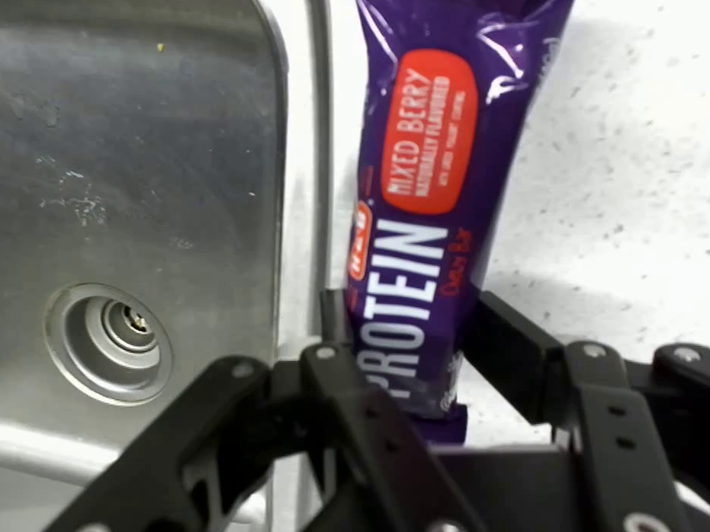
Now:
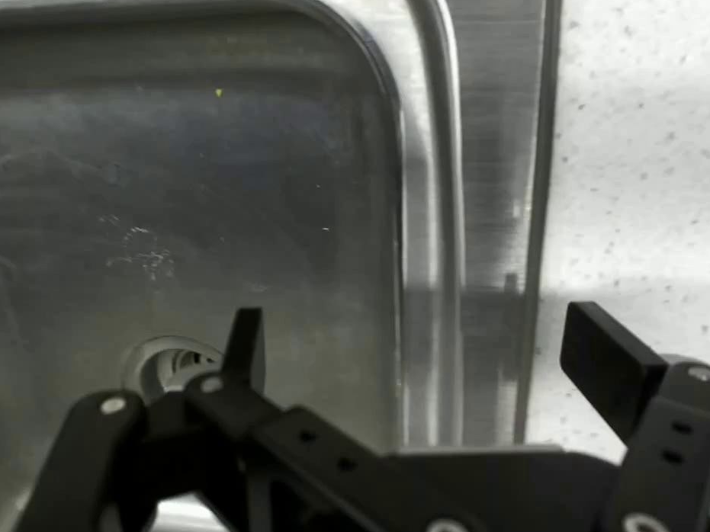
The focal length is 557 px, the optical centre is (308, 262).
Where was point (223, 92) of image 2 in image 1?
[164, 47]
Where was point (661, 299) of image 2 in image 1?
[511, 282]
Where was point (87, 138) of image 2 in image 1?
[30, 76]
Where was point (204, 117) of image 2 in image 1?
[144, 70]
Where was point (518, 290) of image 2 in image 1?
hidden
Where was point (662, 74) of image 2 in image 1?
hidden
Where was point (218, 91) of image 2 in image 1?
[160, 45]
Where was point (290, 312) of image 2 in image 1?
[214, 273]
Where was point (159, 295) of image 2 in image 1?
[89, 242]
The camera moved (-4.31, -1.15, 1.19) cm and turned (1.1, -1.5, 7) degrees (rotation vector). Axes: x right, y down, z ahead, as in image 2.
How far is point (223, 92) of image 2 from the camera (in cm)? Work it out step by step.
Match in image 1: (164, 47)
Lens distortion: small
Corrected for the turn = (164, 47) rotated by (-1.1, 1.5, -7) degrees = (156, 79)
Parallax in x = 156 - 223 = -67 px
Pixels from centre = 156 - 308 = -152 px
Depth = (focal length * move right - pixels from centre * move ahead) / parallax = (557 * (-4.31) - (-152) * 1.19) / (-67) = (-2400.67 - (-180.88)) / (-67) = -2219.79 / (-67) = 33.1 cm
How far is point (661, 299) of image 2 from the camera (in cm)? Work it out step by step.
Match in image 1: (511, 282)
Lens distortion: small
Corrected for the turn = (511, 282) rotated by (-1.1, 1.5, -7) degrees = (529, 267)
Parallax in x = 529 - 661 = -132 px
Pixels from centre = 529 - 308 = 221 px
Depth = (focal length * move right - pixels from centre * move ahead) / parallax = (557 * (-4.31) - 221 * 1.19) / (-132) = (-2400.67 - 262.99) / (-132) = -2663.66 / (-132) = 20.2 cm
